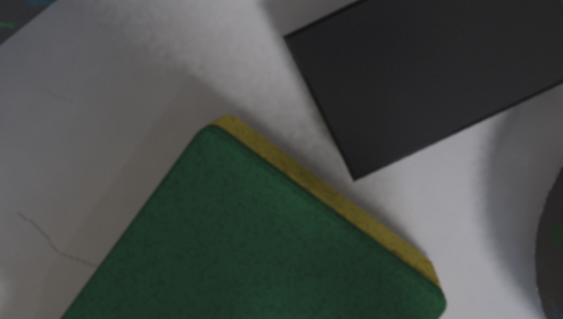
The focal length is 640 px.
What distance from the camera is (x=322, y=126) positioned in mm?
155

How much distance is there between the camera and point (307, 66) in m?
0.135

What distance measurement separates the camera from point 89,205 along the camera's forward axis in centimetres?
16.5

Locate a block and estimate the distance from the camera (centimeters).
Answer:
(440, 50), 13.2 centimeters

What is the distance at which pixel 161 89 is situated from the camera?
0.517ft

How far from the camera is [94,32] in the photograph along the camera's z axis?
0.514ft

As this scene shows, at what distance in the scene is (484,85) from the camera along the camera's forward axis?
13.2cm
